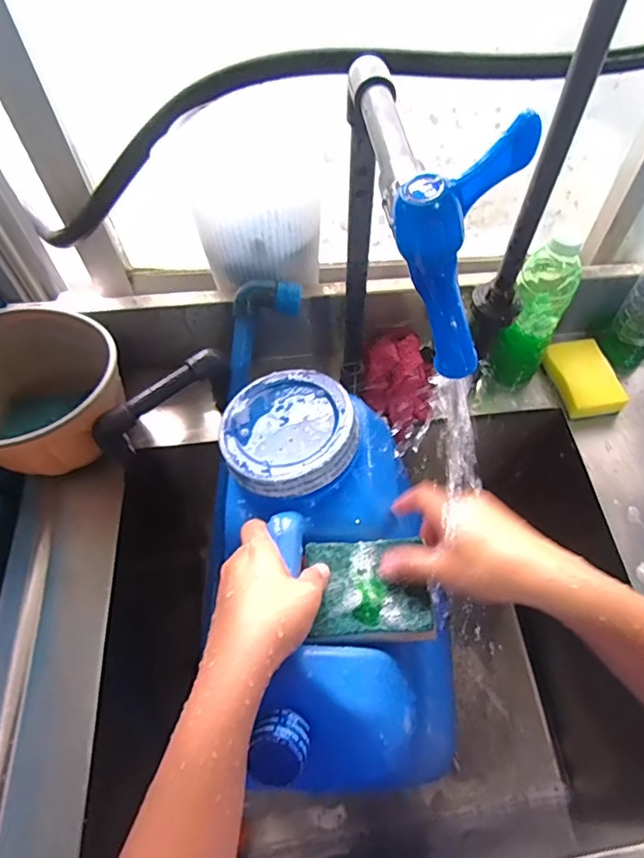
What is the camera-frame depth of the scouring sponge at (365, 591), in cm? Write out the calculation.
Opposite edges: (313, 625), (435, 625)
True span across the line of sight ≈ 9.4 cm
Span in pixels = 435 - 313 = 122 px
Focal length ≈ 510 px
Distance = focal length * true span / span in pixels = 510 * 9.4 / 122 = 39.3 cm
